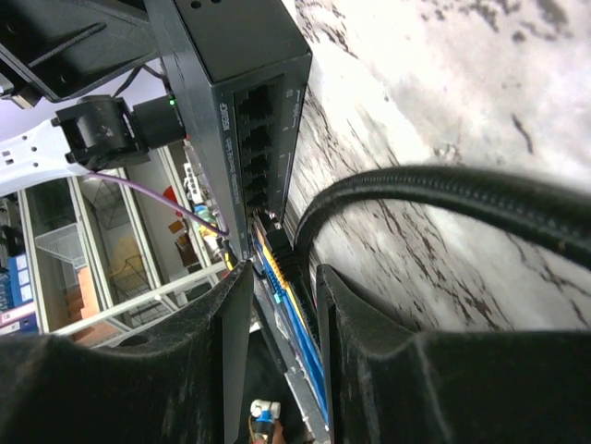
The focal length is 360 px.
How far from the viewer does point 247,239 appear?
188 millimetres

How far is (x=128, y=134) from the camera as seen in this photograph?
0.461 m

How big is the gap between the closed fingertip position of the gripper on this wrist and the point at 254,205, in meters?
0.031

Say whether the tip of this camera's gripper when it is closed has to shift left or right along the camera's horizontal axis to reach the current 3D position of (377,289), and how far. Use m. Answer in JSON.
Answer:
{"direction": "right", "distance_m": 0.029}

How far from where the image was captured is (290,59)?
0.084 m

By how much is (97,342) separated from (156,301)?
1.524ft

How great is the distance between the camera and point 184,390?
0.063 m

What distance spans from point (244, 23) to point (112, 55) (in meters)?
0.141

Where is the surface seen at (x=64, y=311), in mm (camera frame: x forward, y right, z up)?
(2207, -1444, -533)

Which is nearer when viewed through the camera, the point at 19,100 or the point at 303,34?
the point at 303,34

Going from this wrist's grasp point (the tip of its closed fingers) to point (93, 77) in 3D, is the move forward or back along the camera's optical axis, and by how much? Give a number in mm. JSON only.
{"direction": "forward", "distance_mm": 53}

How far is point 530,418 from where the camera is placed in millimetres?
29

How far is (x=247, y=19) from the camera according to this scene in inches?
3.41

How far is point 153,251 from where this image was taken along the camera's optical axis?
2.336 metres

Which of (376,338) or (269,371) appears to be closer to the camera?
(376,338)

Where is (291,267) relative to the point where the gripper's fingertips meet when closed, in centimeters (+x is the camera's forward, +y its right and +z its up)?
(1.5, 0.3, 0.0)

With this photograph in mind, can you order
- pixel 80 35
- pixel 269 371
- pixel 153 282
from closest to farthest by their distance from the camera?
1. pixel 80 35
2. pixel 269 371
3. pixel 153 282

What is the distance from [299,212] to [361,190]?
0.071 metres

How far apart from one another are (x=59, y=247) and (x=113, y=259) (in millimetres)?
338

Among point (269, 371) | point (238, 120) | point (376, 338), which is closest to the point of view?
point (376, 338)

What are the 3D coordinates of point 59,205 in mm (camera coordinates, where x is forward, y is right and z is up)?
(2528, -1686, 132)

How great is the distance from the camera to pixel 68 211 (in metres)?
2.522

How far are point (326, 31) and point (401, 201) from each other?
1.51 inches

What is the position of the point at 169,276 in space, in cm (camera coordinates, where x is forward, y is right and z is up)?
(230.7, -82.4, -32.8)

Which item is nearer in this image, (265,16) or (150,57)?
(265,16)

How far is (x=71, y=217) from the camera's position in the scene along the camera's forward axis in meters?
2.479

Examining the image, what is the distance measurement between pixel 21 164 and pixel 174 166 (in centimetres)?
224.7
